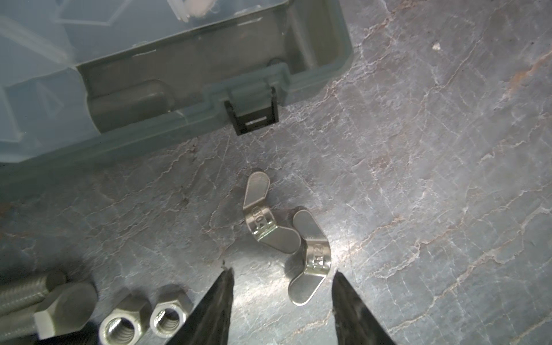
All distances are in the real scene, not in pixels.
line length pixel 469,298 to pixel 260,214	18.1 cm
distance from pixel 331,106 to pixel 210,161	9.3 cm
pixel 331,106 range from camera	14.0 cm
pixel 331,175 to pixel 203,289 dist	11.6 cm
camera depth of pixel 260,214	11.8 cm
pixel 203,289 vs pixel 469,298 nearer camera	Pixel 203,289
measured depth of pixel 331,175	14.0 cm
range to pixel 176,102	12.8 cm
